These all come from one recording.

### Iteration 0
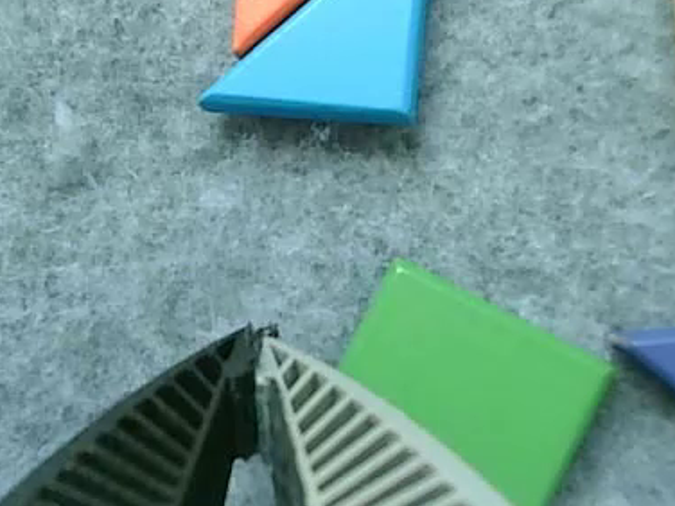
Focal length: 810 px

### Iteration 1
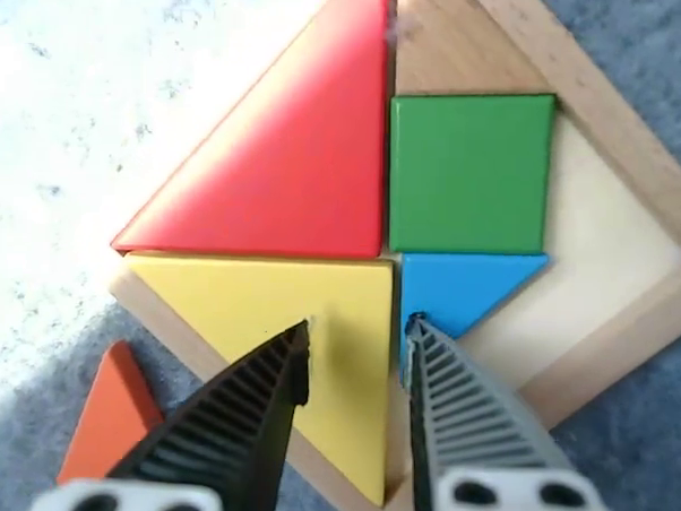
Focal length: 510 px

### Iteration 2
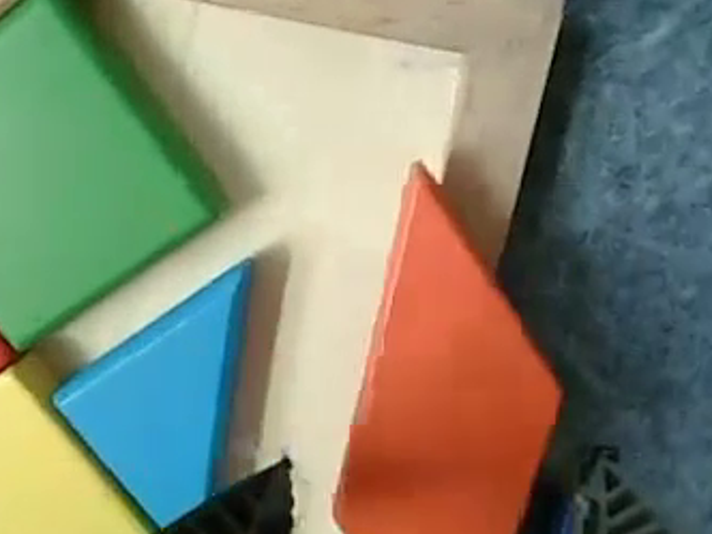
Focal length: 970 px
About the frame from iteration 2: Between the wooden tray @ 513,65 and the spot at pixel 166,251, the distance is 0.050 metres.
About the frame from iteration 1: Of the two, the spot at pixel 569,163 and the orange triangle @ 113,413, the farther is the orange triangle @ 113,413.
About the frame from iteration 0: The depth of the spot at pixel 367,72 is 0.124 metres.
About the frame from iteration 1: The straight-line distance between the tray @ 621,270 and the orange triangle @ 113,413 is 0.138 metres.
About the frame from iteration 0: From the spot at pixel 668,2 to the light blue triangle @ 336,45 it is 0.051 metres.
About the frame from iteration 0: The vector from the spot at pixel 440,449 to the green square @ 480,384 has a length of 0.025 metres.
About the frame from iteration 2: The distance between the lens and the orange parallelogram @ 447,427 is 0.120 metres.
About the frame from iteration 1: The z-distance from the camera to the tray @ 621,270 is 0.125 metres.
